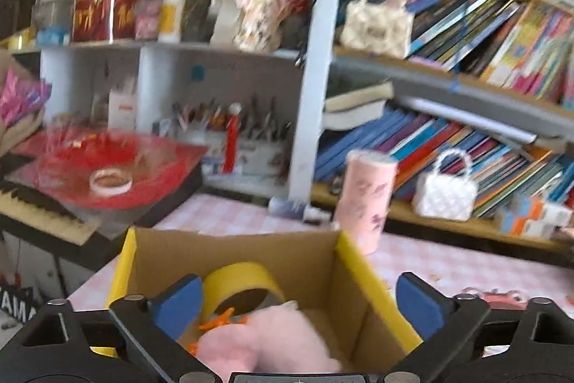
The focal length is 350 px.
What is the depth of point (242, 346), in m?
0.258
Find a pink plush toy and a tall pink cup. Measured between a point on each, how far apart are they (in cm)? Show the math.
Pink plush toy: at (277, 341), depth ≈ 28.5 cm
Tall pink cup: at (371, 171), depth ≈ 52.5 cm
Offset in the image plane ≈ 20.5 cm
Depth offset = 52.5 - 28.5 = 24.0 cm
Straight-line distance = √(offset in the image plane² + depth offset²) = √(20.5² + 24.0²) = 31.6 cm
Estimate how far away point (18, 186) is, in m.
0.519
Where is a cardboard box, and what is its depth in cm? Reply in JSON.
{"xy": [322, 271], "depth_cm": 40.4}
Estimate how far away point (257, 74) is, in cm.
89.7
